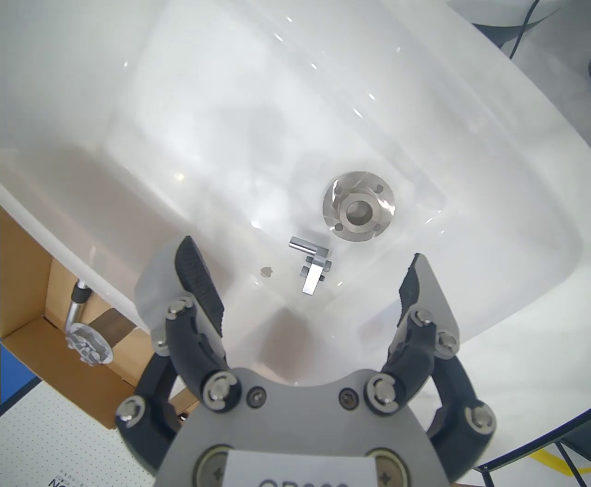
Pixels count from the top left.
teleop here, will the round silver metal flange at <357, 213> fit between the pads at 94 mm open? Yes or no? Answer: yes
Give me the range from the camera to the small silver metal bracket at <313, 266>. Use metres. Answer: 0.193 m
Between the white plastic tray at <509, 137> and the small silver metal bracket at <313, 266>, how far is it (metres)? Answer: 0.168 m
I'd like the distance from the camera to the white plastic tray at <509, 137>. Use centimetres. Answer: 13.9 cm
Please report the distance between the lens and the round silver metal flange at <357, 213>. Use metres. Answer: 0.173 m
